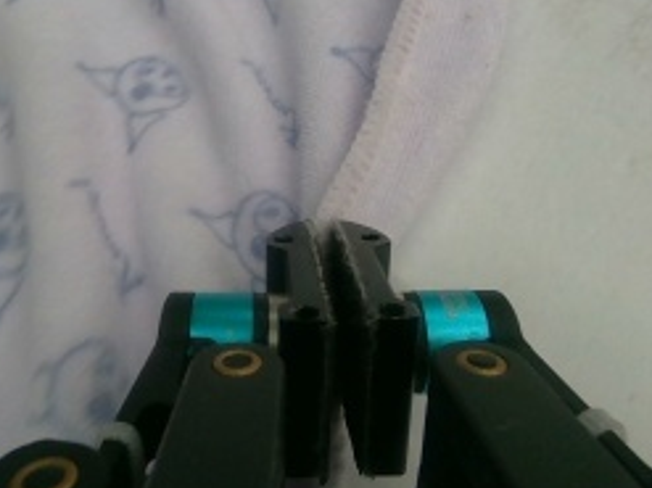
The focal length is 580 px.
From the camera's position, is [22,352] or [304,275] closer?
[304,275]

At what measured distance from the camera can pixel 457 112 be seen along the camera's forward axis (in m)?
0.13

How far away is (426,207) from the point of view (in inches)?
4.47

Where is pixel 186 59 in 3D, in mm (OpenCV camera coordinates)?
(-37, -49, 148)

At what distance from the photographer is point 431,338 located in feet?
0.27

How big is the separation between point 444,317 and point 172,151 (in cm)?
8.2

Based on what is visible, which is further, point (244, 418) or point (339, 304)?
point (339, 304)

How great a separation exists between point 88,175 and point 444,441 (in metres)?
0.10

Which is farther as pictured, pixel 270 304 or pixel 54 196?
pixel 54 196

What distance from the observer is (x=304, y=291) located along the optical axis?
8.5 cm

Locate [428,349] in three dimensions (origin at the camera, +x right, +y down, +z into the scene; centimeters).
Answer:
(1.4, 1.5, 8.1)

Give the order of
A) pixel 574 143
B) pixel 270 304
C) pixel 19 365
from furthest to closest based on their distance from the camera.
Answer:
1. pixel 574 143
2. pixel 19 365
3. pixel 270 304

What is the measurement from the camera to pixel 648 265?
0.12 meters

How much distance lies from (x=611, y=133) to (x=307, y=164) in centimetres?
7.2

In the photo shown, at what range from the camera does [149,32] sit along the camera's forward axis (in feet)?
0.50

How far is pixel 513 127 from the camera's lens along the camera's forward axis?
0.14 metres

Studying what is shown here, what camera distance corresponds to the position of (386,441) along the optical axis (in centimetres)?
8.3

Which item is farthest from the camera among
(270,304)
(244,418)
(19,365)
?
(19,365)

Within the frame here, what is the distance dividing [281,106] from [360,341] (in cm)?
7.2

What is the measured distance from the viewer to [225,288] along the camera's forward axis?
0.11m

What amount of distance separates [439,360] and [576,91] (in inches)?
3.95

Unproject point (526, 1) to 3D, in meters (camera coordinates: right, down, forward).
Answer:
(0.052, -0.064, 0.157)

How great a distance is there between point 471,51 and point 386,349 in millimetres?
88
